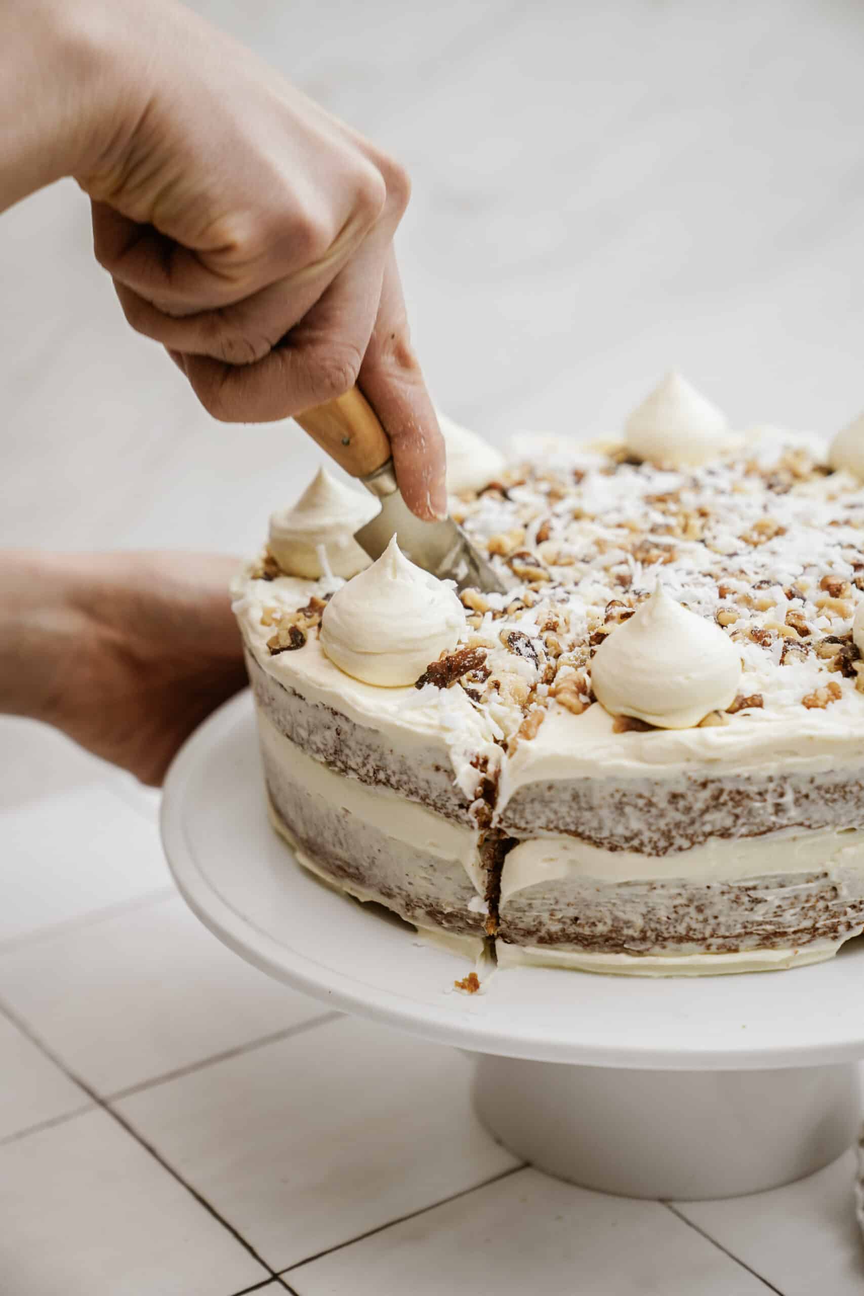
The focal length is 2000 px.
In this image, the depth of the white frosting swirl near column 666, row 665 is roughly 56 cm.
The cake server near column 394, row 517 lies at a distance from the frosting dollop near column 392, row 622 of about 7 cm.
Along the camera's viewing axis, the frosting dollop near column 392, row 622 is 59 cm out.
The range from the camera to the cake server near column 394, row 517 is 65 cm.
